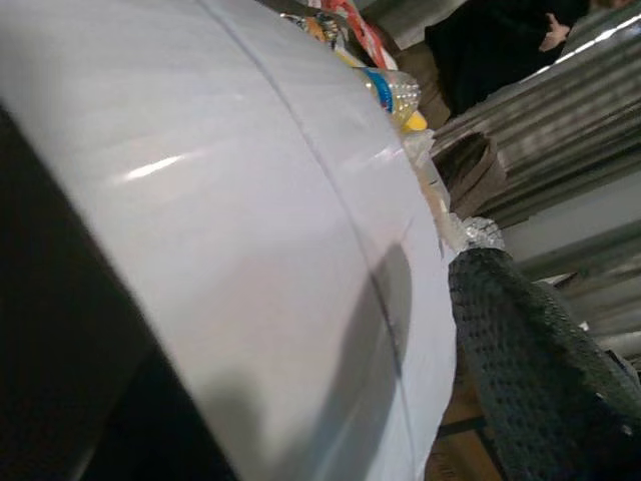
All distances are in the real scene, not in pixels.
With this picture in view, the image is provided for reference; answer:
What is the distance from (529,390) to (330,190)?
0.050 m

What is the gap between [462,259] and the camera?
9.1 cm

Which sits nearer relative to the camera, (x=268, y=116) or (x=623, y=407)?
(x=623, y=407)

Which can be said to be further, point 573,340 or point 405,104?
point 405,104

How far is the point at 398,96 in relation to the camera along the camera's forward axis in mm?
345

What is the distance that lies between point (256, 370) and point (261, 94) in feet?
0.167

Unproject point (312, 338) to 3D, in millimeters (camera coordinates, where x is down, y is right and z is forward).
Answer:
(17, -2, 71)

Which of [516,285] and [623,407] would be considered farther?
[516,285]

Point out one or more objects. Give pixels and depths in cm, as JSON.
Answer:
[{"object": "white cardboard", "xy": [250, 252], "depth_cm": 6.5}]

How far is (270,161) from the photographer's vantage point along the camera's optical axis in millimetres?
74

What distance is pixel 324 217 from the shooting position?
79 mm

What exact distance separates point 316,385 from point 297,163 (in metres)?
0.040

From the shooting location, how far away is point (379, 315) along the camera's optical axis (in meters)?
0.090

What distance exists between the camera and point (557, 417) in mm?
60

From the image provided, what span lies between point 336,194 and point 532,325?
0.141 feet

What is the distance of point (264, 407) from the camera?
0.062 meters

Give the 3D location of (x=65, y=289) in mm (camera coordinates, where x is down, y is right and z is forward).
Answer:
(8, -38, 61)

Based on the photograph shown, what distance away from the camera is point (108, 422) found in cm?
6.0
